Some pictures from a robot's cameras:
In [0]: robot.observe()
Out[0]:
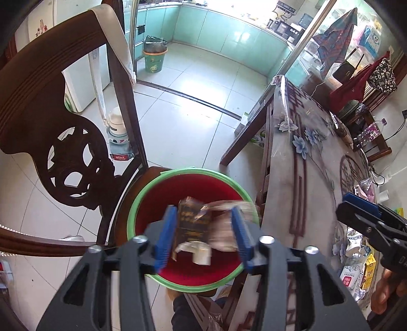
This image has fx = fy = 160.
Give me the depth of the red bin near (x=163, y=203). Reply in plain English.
The camera is 344mm from the red bin near (x=163, y=203).
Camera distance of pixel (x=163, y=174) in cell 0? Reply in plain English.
It's roughly 294mm from the lens.
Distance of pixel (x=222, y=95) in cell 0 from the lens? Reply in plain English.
1485mm, roughly.
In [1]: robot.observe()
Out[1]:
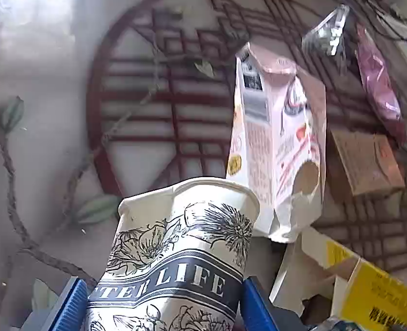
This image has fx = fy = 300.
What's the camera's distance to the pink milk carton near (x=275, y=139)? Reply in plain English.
It's roughly 196mm from the lens.
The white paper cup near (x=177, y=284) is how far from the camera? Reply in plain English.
94mm or so.
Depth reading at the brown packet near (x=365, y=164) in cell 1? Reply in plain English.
The depth is 229mm.
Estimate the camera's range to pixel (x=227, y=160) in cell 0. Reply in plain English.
About 1054mm from the camera.
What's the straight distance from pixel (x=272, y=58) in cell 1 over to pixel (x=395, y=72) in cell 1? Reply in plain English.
Best guess: 304mm.
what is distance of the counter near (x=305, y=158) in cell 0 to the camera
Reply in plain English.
About 311mm from the camera.
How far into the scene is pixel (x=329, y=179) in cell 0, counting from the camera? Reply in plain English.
It's roughly 316mm from the lens.
